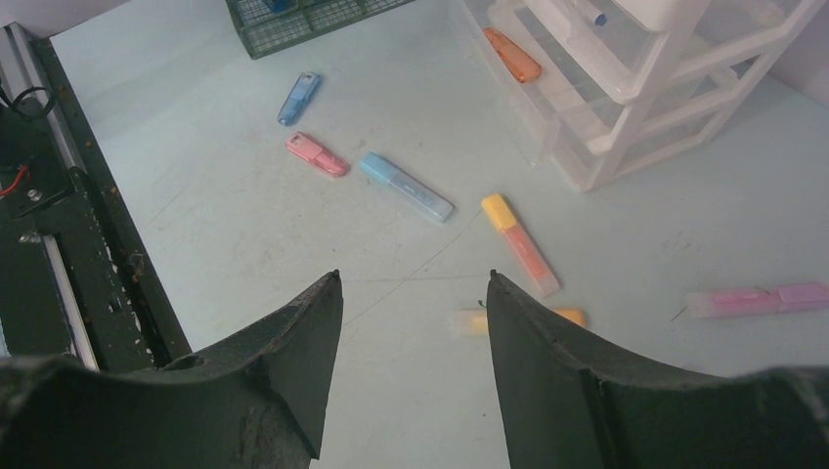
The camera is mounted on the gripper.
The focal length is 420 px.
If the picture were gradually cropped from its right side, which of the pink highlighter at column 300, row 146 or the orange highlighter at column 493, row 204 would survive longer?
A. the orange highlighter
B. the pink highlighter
B. the pink highlighter
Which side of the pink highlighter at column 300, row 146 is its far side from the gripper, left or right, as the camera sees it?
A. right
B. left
B. left
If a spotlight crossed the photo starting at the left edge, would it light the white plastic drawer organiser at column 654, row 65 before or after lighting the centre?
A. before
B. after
B. after
